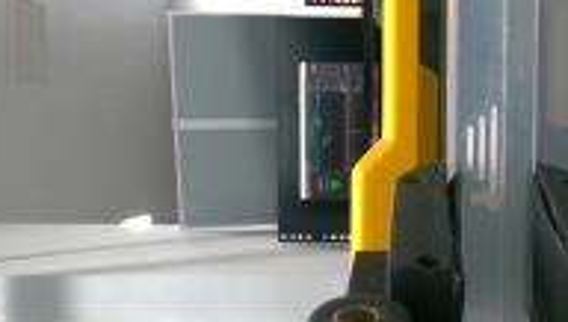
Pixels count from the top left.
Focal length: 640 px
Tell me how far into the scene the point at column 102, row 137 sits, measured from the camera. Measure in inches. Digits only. 136.7
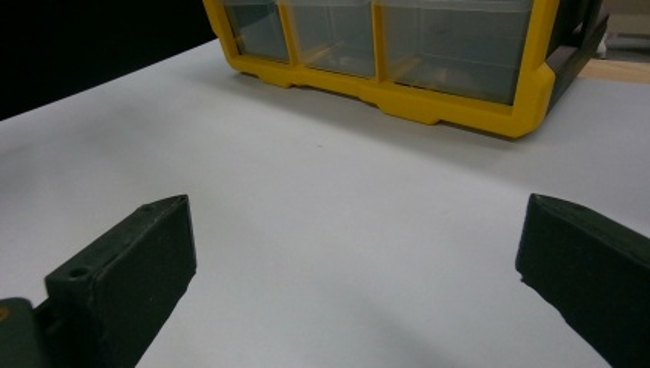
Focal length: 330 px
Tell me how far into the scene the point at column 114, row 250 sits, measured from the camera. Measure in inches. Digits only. 2.5
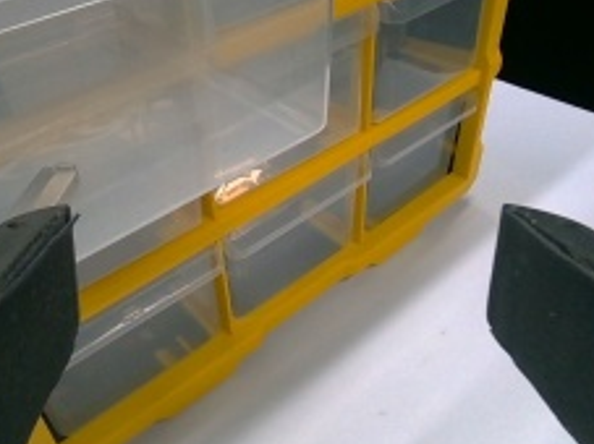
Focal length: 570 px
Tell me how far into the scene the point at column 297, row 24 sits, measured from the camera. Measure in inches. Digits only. 6.2
